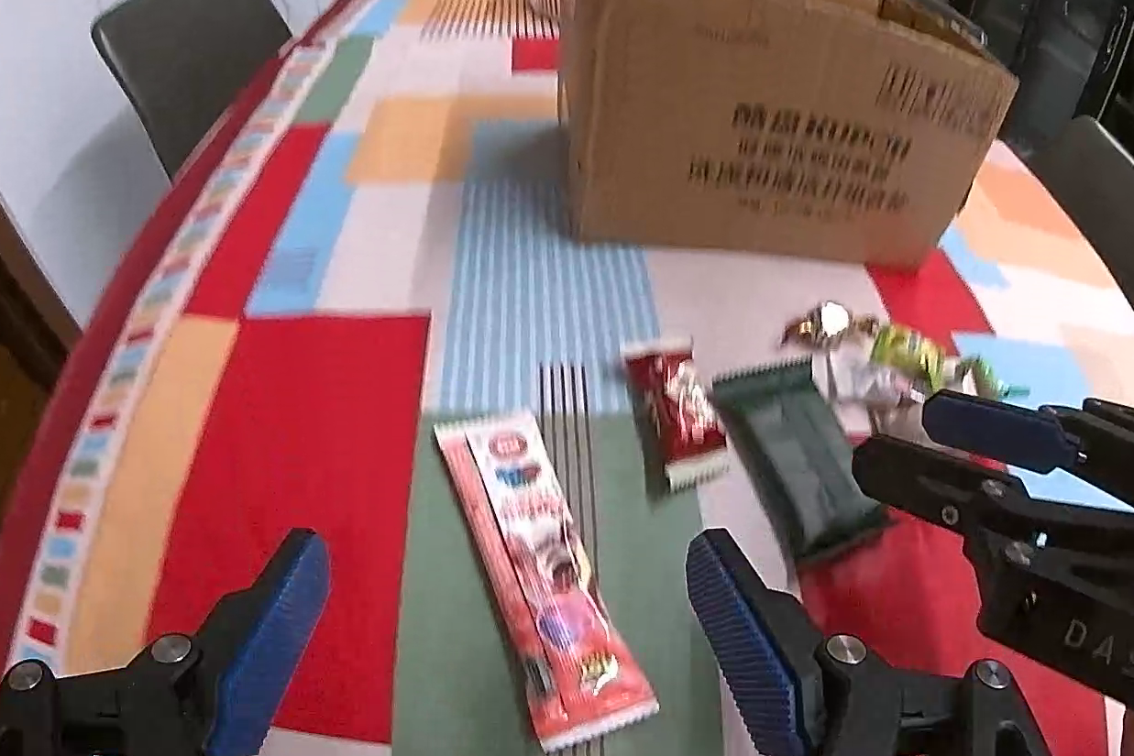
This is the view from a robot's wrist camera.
* **larger camera distance the candy at <588, 685> or the cardboard box at <751, 98>:** cardboard box
* **the candy at <588, 685>_width (m):** 0.034
* **straight-line distance the red round label at <506, 445> to the cardboard box at <751, 98> (m):** 0.181
* **depth to the red round label at <506, 445> (m):** 0.209
